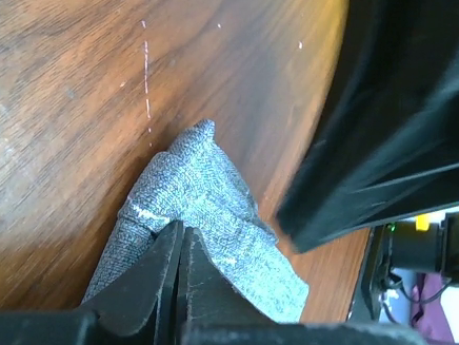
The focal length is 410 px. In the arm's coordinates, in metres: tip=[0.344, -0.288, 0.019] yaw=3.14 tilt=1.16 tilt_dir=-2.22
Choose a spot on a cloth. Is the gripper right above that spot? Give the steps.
Cloth: pixel (191, 184)
Going straight down, the gripper lands at: (155, 230)
Gap right in the image: about 0.003 m
Gap up in the image: about 0.018 m
Image right, in the arm's axes = (cos(yaw), sin(yaw)) = (cos(3.14), sin(3.14)) = (-1.000, 0.002)
Image up, in the arm's axes = (-sin(yaw), cos(yaw)) = (-0.002, -1.000)
Move = gap right * image right + gap up * image up = 0.003 * (-1.000, 0.002) + 0.018 * (-0.002, -1.000) = (-0.003, -0.018) m
New position = tip + move = (0.344, -0.288) + (-0.003, -0.018) = (0.341, -0.306) m
Length of the move = sqrt((-0.003)^2 + (-0.018)^2) = 0.018 m
Lined up (within 0.02 m)? 0.018 < 0.02, so yes
